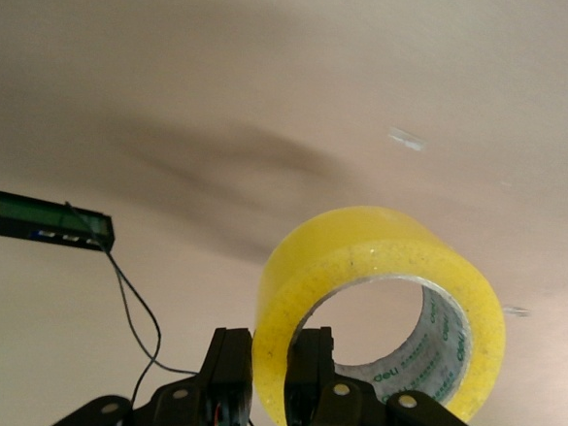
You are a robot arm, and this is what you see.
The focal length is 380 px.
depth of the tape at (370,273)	13.5 cm.
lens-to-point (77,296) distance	35.0 cm.
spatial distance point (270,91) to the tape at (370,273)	16.7 cm.
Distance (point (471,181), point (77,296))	36.1 cm.
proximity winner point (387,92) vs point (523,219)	Point (387,92).
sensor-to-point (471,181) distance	30.0 cm.
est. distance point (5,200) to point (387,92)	25.8 cm.
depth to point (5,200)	23.6 cm.
